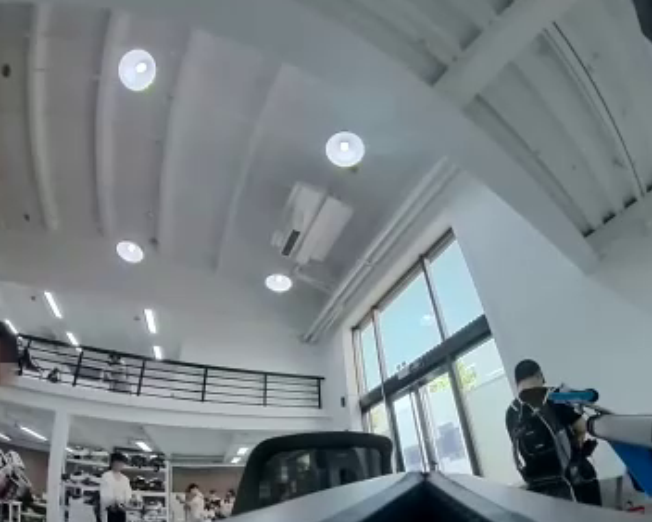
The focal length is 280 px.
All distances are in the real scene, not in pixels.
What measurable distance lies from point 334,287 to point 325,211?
1788mm

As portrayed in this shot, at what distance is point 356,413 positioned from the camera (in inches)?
189.43

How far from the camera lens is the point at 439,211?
158.29 inches

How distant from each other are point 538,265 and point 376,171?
2865 mm

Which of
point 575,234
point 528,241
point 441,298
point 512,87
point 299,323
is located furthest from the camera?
point 299,323

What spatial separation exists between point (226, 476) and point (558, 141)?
728.8 centimetres

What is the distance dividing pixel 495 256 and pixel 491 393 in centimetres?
165.7

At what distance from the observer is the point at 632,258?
1.440 meters

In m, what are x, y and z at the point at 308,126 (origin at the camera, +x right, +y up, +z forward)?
(-0.306, 1.881, 4.064)

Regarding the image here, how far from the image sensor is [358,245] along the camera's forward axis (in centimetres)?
546.7

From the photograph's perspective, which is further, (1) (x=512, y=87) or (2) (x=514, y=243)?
(2) (x=514, y=243)

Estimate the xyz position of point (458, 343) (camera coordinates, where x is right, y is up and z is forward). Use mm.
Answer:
(1688, -1037, 3228)

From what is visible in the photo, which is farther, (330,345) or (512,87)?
(330,345)

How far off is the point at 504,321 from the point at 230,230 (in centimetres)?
466.0

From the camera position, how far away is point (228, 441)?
5361 mm

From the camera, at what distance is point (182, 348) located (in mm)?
5247

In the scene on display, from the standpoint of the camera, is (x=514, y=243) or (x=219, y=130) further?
(x=219, y=130)

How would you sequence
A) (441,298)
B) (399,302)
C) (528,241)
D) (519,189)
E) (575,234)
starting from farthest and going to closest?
(399,302), (441,298), (528,241), (575,234), (519,189)

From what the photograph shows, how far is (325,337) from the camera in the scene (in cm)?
643.4

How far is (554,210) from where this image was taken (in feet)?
4.889

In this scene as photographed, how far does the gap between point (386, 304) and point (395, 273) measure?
743 millimetres

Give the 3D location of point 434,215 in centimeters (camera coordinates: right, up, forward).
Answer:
(158.5, 74.2, 410.2)

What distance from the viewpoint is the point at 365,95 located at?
364.2cm
